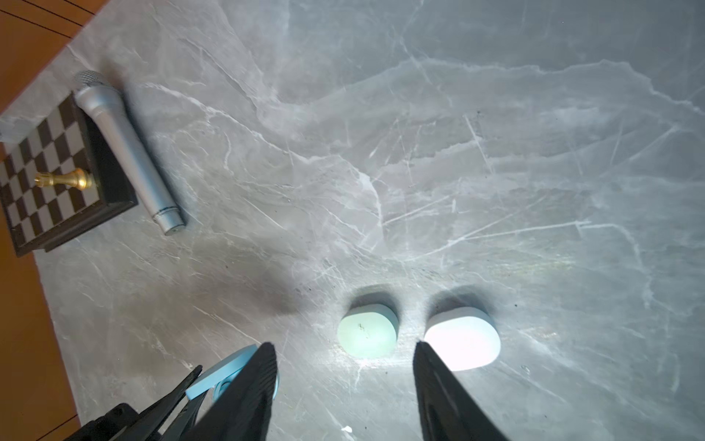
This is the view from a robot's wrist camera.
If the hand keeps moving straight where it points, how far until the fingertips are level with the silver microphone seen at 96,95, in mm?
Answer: 291 mm
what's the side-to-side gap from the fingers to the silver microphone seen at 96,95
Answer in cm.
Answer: left: 32 cm
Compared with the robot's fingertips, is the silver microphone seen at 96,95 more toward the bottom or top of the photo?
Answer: top
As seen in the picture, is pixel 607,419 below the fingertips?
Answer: yes
